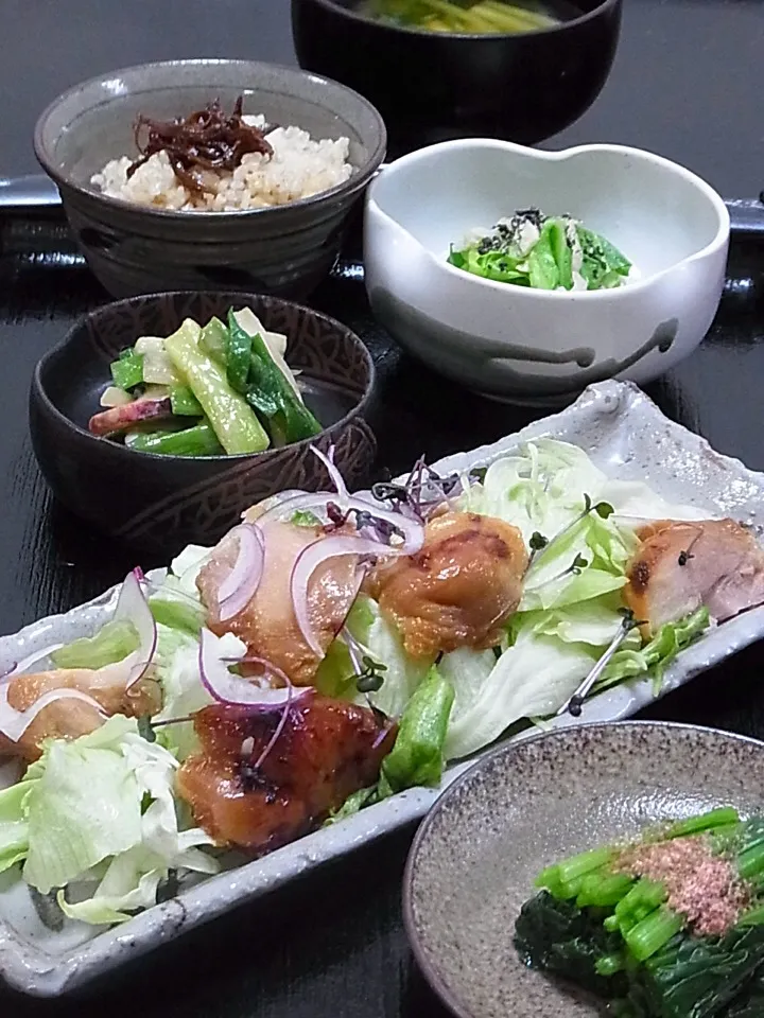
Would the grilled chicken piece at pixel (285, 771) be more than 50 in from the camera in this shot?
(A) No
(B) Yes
(A)
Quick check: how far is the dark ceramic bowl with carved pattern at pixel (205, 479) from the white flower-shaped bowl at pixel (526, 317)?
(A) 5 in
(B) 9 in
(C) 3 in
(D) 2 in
(A)
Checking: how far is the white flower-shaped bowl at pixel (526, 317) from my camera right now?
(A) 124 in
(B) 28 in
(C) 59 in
(B)
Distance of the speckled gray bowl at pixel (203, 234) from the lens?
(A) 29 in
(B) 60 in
(A)
